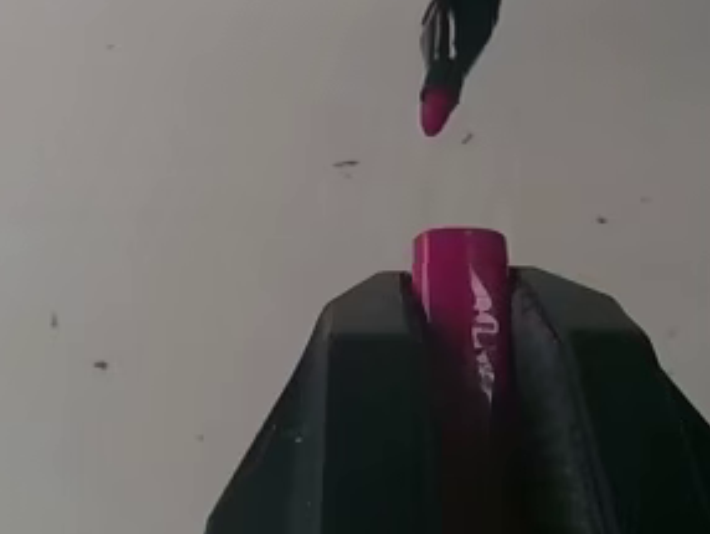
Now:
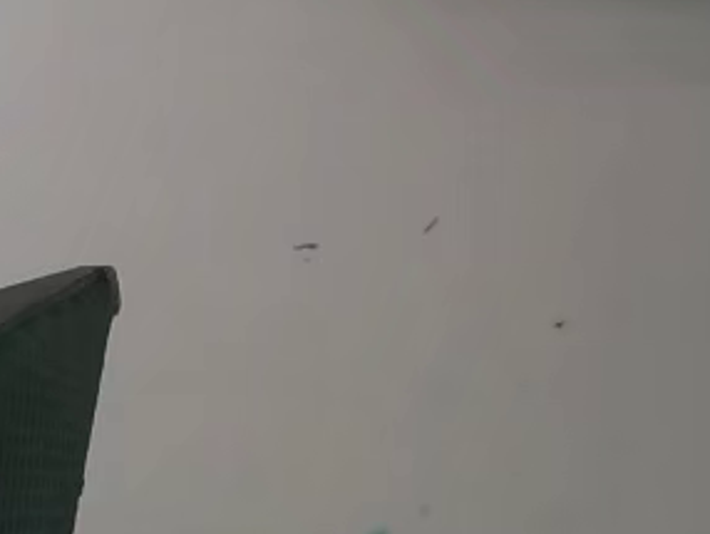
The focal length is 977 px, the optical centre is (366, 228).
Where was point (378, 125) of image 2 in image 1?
[403, 52]
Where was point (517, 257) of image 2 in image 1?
[552, 164]
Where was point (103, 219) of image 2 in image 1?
[137, 152]
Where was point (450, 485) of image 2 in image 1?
hidden
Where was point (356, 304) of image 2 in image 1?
[396, 215]
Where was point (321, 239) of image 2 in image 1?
[356, 158]
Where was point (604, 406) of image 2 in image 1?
[650, 294]
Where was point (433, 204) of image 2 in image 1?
[464, 121]
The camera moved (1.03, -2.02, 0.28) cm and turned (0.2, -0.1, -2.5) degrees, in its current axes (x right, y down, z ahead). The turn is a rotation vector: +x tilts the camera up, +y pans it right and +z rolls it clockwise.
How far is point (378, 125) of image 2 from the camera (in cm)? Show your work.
In image 1: (403, 52)
Lens distortion: small
Without the rotation = (403, 52) rotated by (-0.2, 0.1, 2.5) degrees = (412, 57)
Parallax in y = 57 - 125 = -68 px
Pixels from centre = 57 - 228 = -171 px
Depth = (focal length × move down - pixels from centre × move ahead) / parallax = (977 × (-2.02) - (-171) × 0.28) / (-68) = (-1973.54 - (-47.88)) / (-68) = -1925.66 / (-68) = 28.3 cm
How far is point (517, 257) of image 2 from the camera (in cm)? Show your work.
In image 1: (552, 164)
Lens distortion: small
Without the rotation = (552, 164) rotated by (-0.2, 0.1, 2.5) degrees = (556, 176)
Parallax in y = 176 - 257 = -81 px
Pixels from centre = 176 - 228 = -52 px
Depth = (focal length × move down - pixels from centre × move ahead) / parallax = (977 × (-2.02) - (-52) × 0.28) / (-81) = (-1973.54 - (-14.56)) / (-81) = -1958.98 / (-81) = 24.2 cm
